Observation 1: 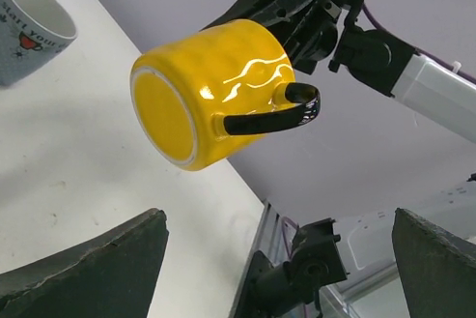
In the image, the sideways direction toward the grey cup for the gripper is left.
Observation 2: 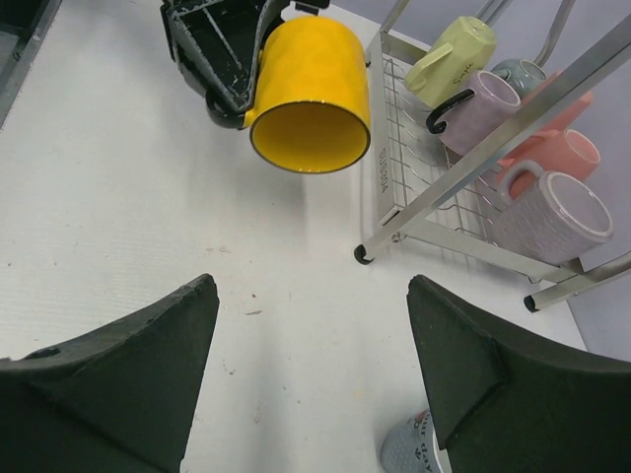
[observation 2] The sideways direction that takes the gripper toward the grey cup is right.
